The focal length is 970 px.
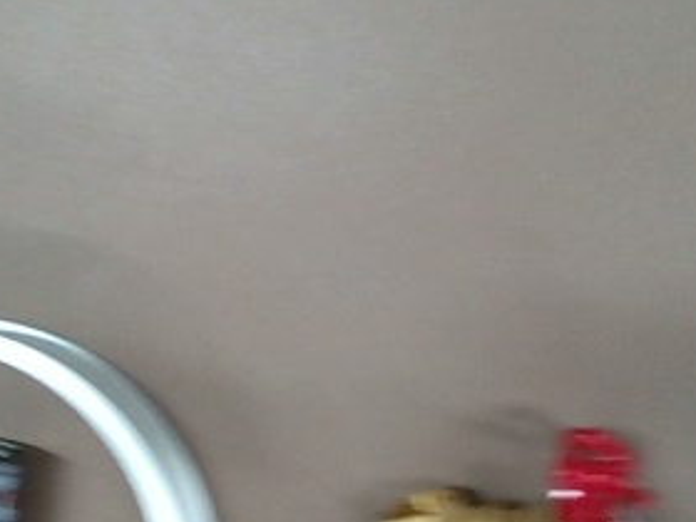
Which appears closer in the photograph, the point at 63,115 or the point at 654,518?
the point at 654,518

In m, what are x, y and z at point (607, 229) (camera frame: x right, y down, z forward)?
(0.075, -0.009, 0.280)

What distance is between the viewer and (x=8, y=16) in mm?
304

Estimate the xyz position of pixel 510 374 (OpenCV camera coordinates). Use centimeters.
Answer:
(4.9, 3.4, 28.7)

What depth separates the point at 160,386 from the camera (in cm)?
30.5

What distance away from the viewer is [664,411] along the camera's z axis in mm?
281

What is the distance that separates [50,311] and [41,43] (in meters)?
0.084

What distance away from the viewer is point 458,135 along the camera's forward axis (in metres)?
0.285

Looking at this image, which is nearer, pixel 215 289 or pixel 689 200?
pixel 689 200

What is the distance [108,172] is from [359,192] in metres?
0.079

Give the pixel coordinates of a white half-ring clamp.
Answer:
(93, 386)

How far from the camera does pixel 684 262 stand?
27.7 cm

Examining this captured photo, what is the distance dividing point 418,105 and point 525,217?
45 millimetres

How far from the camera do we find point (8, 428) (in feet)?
1.035

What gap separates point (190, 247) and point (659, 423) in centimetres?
15.1

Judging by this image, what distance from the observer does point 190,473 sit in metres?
0.301

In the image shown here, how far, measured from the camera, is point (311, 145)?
0.958ft
